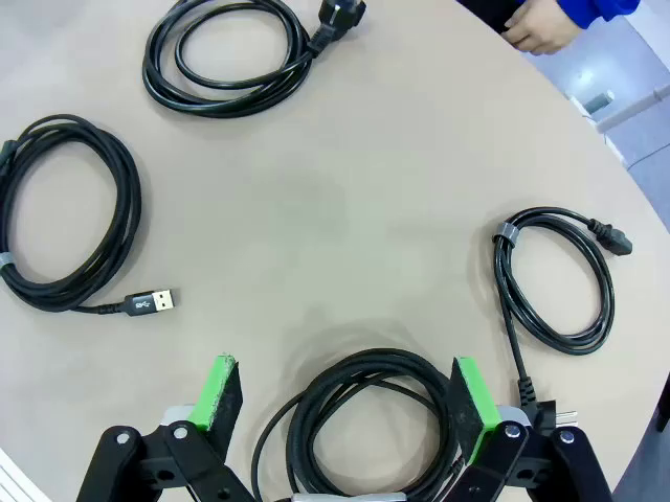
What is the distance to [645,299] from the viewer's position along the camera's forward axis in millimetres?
310

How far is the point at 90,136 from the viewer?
0.737 feet

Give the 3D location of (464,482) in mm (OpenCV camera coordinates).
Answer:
(30, 52, 75)

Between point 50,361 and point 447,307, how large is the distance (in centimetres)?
29.4

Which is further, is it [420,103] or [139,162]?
[420,103]

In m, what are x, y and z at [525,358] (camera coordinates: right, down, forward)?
(0.152, 0.079, 0.275)

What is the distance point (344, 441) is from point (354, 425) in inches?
0.55

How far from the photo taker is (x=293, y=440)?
22.5 centimetres

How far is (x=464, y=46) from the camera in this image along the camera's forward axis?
30.0 centimetres

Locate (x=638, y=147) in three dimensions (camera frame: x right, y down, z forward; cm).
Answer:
(154.0, -56.8, 145.4)

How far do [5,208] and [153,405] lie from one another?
19.0 centimetres

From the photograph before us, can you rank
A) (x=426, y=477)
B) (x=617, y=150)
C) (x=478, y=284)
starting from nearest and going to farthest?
(x=426, y=477) → (x=478, y=284) → (x=617, y=150)

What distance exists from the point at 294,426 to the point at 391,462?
0.265 ft

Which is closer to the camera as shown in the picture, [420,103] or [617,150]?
[420,103]

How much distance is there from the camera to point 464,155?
284 mm

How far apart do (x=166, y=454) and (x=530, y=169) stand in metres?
0.324

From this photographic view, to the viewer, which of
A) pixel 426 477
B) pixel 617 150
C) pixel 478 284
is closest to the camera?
pixel 426 477

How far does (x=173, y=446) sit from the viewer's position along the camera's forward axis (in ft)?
0.293

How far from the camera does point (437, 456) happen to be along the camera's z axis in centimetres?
24.3

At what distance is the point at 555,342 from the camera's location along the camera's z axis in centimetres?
27.4

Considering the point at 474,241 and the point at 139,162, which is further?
the point at 474,241

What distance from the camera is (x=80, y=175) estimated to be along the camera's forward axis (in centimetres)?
23.3

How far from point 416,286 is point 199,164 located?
174mm
